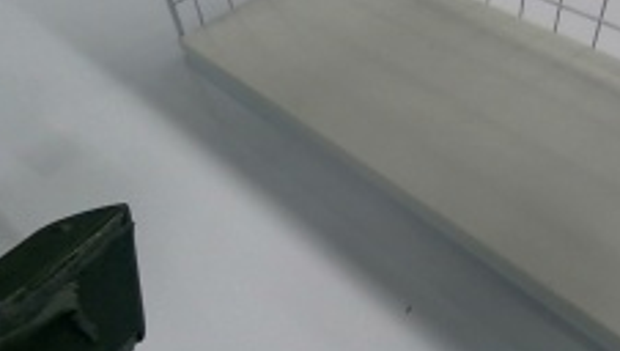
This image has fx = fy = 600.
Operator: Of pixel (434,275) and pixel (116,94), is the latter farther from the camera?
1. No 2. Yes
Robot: 2.
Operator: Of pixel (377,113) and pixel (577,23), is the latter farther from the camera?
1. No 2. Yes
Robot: 2.
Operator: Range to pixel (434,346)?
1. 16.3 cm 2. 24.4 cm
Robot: 2.
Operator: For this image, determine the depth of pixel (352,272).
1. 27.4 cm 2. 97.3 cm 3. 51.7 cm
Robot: 1.
